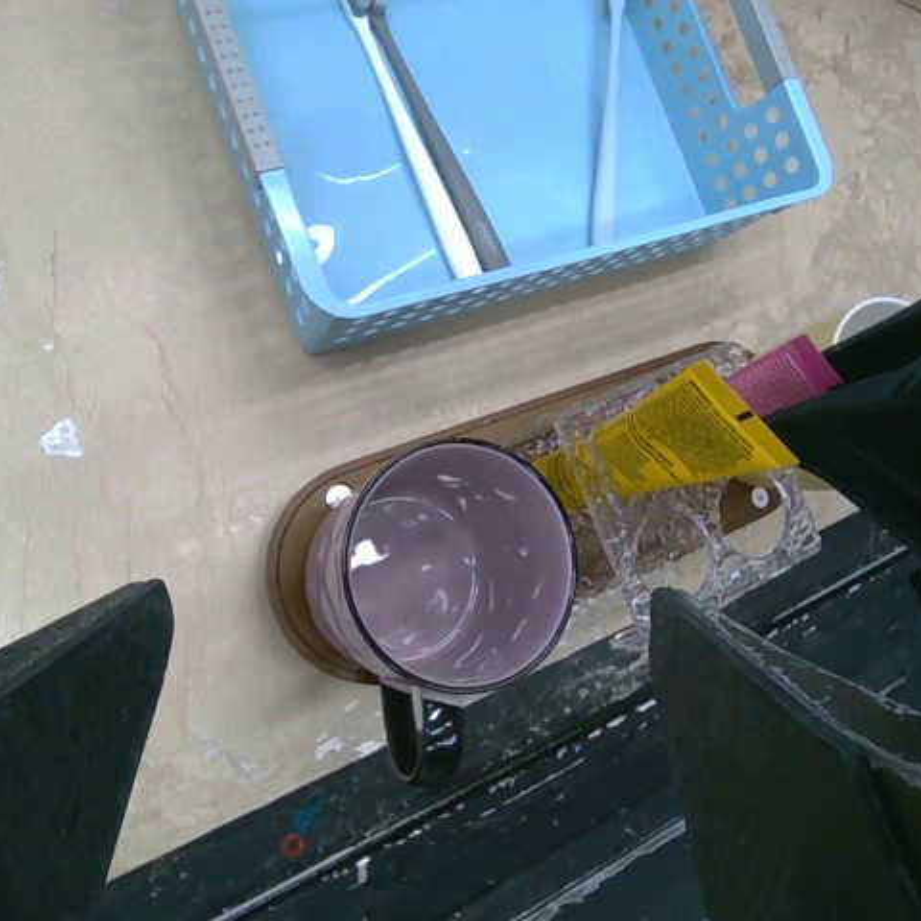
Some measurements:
Relative to the end effector, the tray at [722, 162] falls on the right.
In the gripper's forward direction, the gap from the tips to the tray at [722, 162] measures 14.6 inches.
